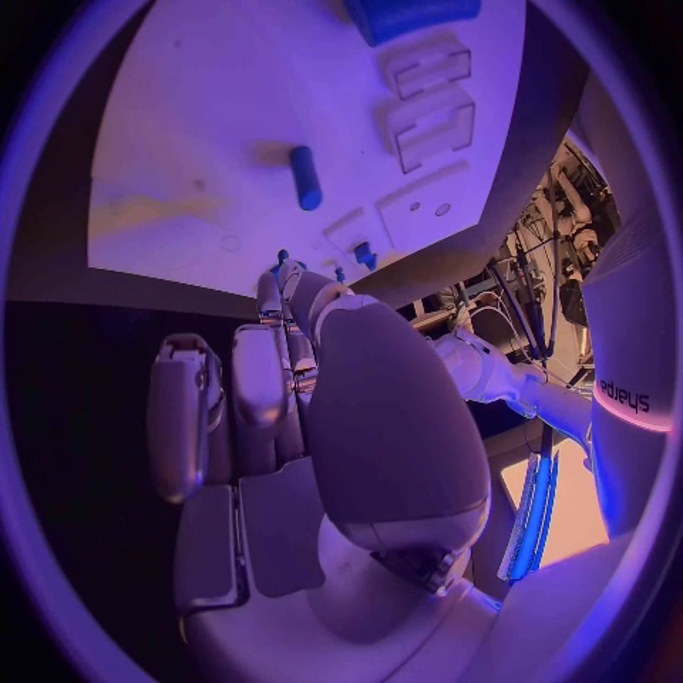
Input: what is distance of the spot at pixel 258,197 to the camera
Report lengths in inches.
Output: 5.5 in
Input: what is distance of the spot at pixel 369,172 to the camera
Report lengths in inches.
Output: 5.9 in
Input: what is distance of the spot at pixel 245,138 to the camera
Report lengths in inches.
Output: 3.6 in
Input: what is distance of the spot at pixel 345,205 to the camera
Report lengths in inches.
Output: 7.2 in
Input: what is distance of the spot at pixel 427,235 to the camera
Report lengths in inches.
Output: 10.7 in
